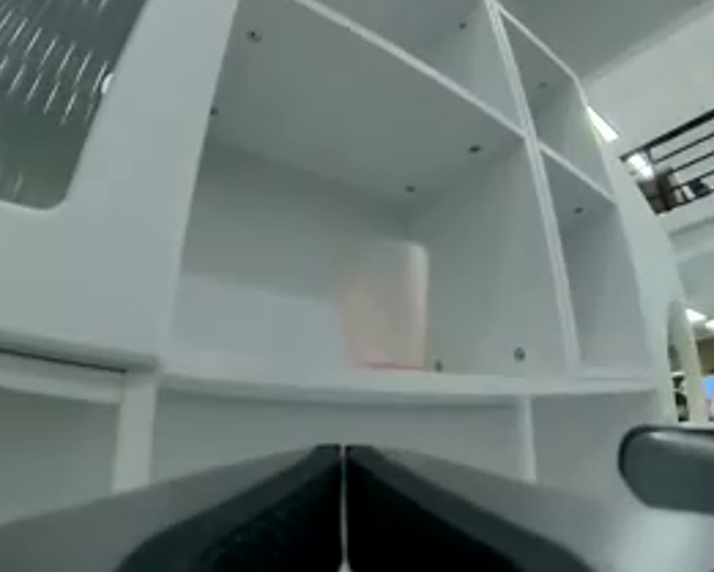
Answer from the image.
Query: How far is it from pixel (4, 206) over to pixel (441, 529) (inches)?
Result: It's about 8.0 in.
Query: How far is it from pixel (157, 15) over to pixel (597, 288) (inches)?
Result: It's about 28.9 in.
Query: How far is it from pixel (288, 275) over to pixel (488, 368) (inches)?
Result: It's about 10.9 in.
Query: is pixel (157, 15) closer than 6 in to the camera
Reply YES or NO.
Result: NO.
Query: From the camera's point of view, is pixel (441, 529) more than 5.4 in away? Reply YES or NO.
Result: NO.
